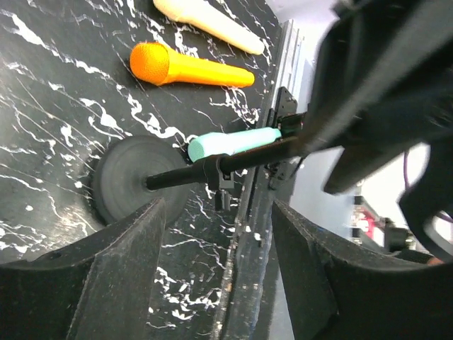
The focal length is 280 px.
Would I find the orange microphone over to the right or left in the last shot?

left

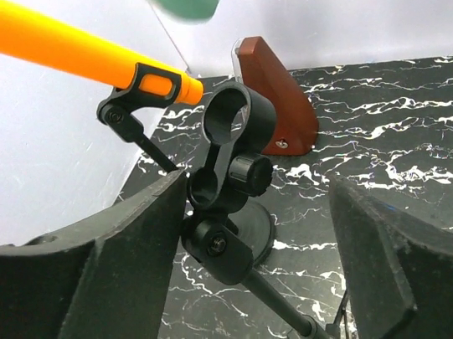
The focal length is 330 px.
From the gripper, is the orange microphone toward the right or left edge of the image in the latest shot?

left

